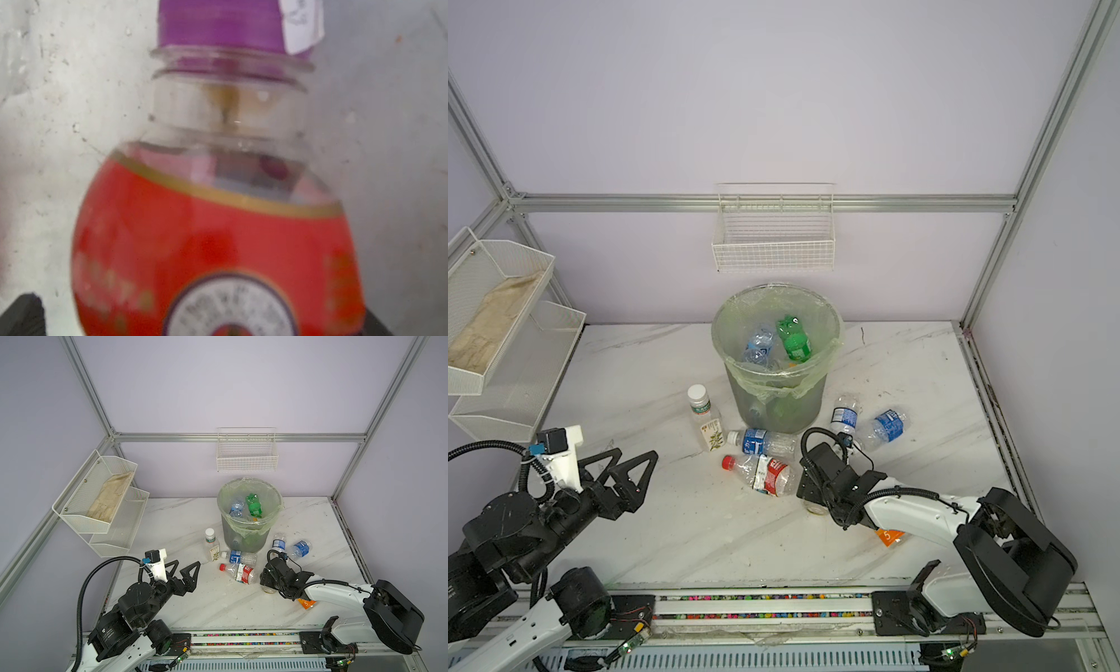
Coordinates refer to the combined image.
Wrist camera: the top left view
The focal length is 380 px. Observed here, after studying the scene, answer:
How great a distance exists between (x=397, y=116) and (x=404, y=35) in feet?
0.06

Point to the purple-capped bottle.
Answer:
[231, 118]

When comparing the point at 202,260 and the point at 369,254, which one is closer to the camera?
the point at 202,260

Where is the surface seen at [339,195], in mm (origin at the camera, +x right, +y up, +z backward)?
(29, -6, -104)

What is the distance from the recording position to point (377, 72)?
0.315ft

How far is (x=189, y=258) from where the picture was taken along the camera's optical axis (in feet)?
0.20

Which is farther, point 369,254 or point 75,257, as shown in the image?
point 369,254

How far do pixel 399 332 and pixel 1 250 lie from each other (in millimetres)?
123

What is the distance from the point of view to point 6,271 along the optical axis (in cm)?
13.2

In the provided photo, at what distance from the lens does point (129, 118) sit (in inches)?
4.46

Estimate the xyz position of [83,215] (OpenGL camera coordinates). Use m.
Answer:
(-0.027, -0.008, -0.072)

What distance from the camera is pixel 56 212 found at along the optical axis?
124mm

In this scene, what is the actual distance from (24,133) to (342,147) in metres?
0.10

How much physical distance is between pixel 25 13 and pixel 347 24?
0.10 meters

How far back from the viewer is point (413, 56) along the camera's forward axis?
0.306ft

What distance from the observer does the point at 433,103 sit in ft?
0.31

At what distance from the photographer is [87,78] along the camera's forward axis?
0.11 m
